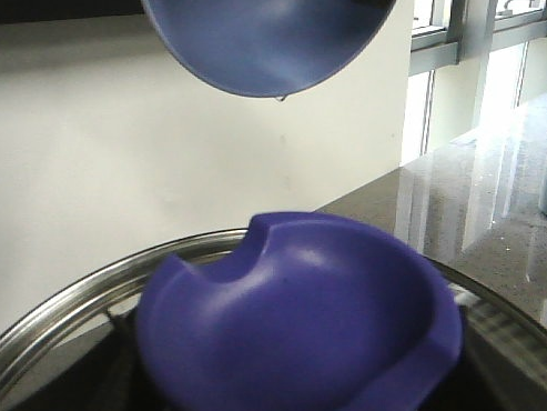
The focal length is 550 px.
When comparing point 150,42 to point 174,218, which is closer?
point 150,42

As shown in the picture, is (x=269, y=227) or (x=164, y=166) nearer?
(x=269, y=227)

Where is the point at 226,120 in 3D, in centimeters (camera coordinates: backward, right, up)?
(-60.2, -5.1, 9.4)

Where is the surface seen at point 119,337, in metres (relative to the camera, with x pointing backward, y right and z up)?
(-0.086, -0.024, -0.020)

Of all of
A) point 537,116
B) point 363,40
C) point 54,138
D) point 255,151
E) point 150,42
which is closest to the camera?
point 363,40

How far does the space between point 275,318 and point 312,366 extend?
0.011 m

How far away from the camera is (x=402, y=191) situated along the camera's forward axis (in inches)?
33.01

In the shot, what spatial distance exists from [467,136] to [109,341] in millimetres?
1083

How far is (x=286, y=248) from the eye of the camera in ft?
0.355

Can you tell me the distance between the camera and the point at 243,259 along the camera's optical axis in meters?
0.107

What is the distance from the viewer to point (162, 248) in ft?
0.686

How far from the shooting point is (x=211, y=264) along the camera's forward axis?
10.8 centimetres

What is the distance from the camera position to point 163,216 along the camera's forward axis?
578mm

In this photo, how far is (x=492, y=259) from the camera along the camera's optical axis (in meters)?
0.666

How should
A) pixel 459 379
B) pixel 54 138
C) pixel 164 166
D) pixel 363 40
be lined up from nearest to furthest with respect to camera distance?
pixel 459 379 → pixel 363 40 → pixel 54 138 → pixel 164 166

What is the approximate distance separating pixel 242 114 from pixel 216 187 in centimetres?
8.7

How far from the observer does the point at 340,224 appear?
11.1 centimetres

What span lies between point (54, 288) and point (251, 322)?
1.519ft

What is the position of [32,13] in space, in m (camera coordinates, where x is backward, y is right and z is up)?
(-0.382, -0.165, 0.132)

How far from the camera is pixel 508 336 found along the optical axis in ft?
0.598

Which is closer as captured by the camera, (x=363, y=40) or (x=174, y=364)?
(x=174, y=364)

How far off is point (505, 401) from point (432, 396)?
0.071 ft

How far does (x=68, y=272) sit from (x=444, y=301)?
0.480 m
